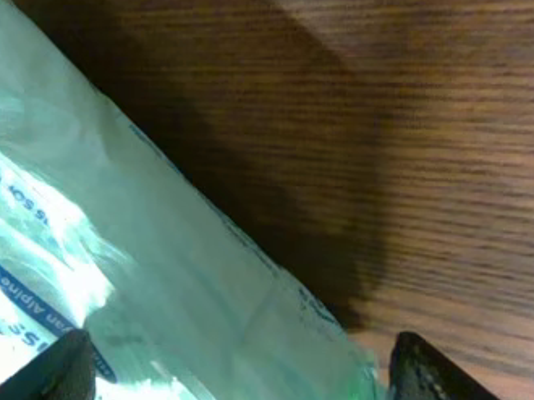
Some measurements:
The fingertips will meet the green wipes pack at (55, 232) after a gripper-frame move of 3.1 cm left, 2.4 cm up and 0.5 cm forward.
